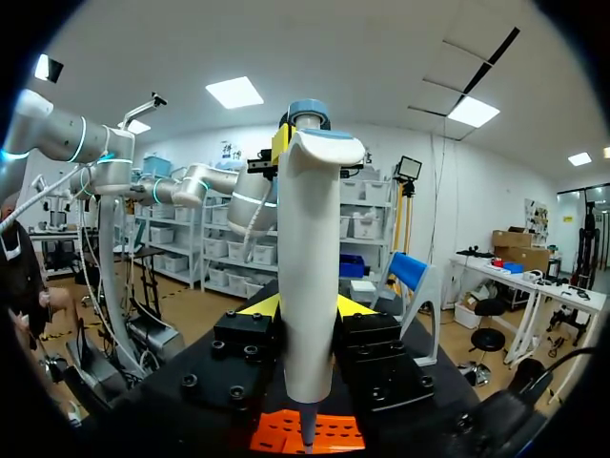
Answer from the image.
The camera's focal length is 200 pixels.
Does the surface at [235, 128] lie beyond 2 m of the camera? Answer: Yes
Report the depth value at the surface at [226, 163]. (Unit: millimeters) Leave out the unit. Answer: 2962
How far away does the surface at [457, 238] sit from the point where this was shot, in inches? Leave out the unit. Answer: 96.6
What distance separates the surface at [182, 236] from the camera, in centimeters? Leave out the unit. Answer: 301.1
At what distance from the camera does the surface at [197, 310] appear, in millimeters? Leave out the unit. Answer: 1881
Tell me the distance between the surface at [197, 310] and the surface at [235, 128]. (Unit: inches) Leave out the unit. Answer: 110.6
